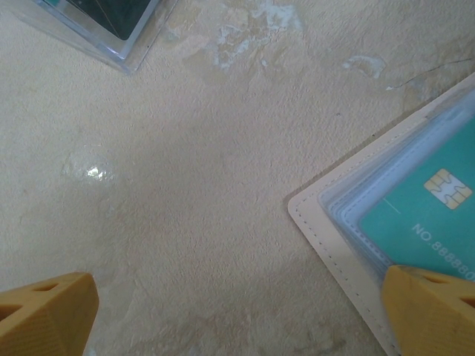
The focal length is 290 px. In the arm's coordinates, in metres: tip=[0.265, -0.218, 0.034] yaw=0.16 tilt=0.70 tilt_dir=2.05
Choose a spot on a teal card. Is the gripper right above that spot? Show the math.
Teal card: at (421, 224)
Going straight down, the gripper lands at: (249, 274)
Error right in the image ~ 0.059 m
Error up in the image ~ 0.018 m
Image right, in the arm's axes = (cos(yaw), sin(yaw)) = (cos(0.16), sin(0.16)) = (0.987, 0.159)
Image up, in the arm's axes = (-sin(yaw), cos(yaw)) = (-0.159, 0.987)
Move = error right * image right + error up * image up = 0.059 * (0.987, 0.159) + 0.018 * (-0.159, 0.987) = (0.055, 0.027) m
Target = tip + move = (0.265, -0.218) + (0.055, 0.027) = (0.320, -0.191) m
Distance to move = sqrt(0.055**2 + 0.027**2) = 0.061 m
Lined up (within 0.02 m)? 0.061 >= 0.02, so no
